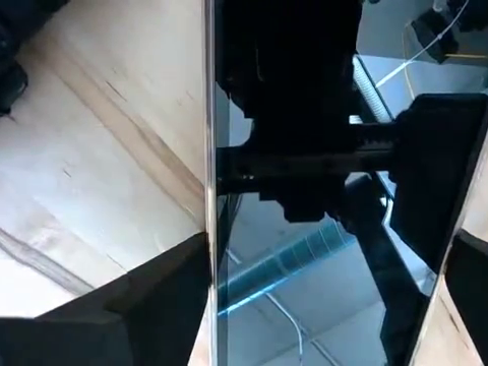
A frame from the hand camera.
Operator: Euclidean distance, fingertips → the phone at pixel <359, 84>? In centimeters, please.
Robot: Distance is 5.3 centimeters.
